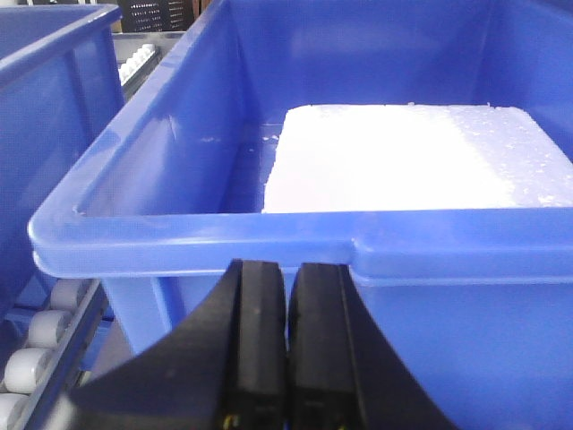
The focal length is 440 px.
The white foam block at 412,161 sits 15 in from the camera.
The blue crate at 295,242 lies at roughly 6 in from the camera.
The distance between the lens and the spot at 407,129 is 17 in.
